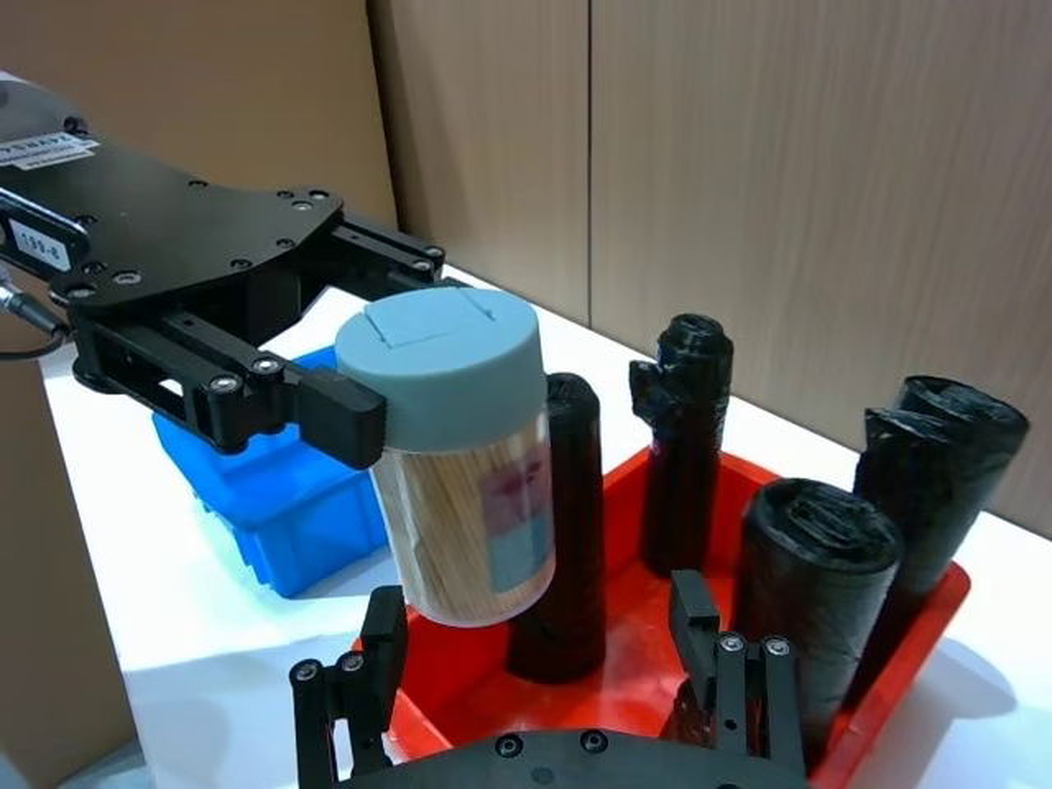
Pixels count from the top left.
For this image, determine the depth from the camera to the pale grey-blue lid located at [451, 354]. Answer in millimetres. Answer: 141 millimetres or so.
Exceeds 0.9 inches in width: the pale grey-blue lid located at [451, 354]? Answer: yes
